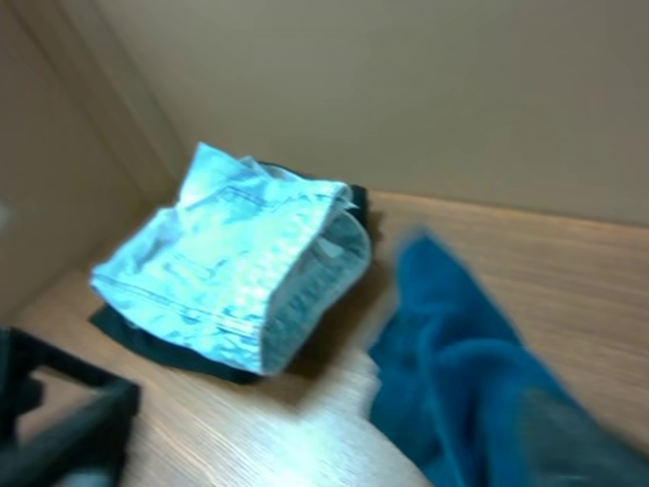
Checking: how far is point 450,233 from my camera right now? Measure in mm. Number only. 472
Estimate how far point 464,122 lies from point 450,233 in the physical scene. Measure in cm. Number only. 11.7
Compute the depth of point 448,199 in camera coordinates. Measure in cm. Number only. 51.2
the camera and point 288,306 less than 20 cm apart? Nope.
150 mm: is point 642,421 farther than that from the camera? Yep.
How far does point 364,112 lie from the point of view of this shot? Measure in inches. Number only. 19.4
